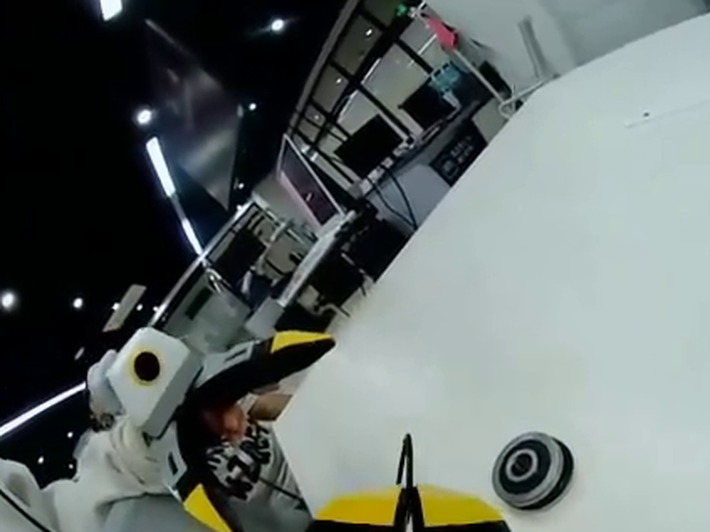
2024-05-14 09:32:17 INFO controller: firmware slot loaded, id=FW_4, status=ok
Q1. How far is it from the spot located at (532, 472) over to pixel (375, 170)? Answer in cm. Roughly is fine.
A1. around 277 centimetres

Q2. What's the front-to-back distance from pixel (480, 309) to pixel (375, 170), relative to the camera? Answer in cm. Roughly is fine.
A2. around 245 centimetres

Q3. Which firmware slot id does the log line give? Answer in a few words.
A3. The id is FW_4.

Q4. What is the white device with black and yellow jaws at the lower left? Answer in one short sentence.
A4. It is a robot gripper.

Q5. Need depth of pixel (400, 346) from the camera. Answer in cm. Roughly is fine.
A5. around 40 centimetres

Q6. Pixel (682, 158) and the spot located at (532, 472): which of them is farther from the lens?
A6. pixel (682, 158)

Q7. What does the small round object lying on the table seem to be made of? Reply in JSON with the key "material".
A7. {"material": "metal"}

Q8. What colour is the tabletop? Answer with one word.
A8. White

